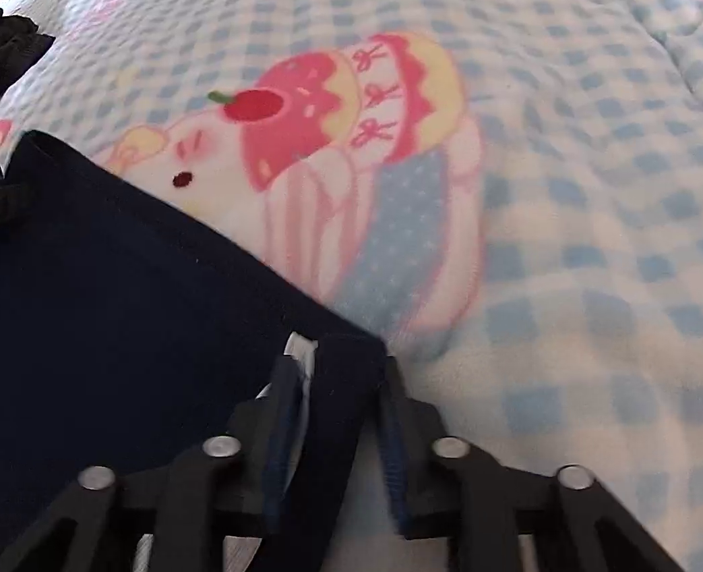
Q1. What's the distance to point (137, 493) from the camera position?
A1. approx. 2.5 inches

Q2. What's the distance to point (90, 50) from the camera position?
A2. approx. 12.1 inches

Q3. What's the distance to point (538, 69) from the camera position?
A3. approx. 7.4 inches

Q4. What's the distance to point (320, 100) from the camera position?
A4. approx. 7.7 inches

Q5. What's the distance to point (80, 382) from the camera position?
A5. approx. 5.3 inches

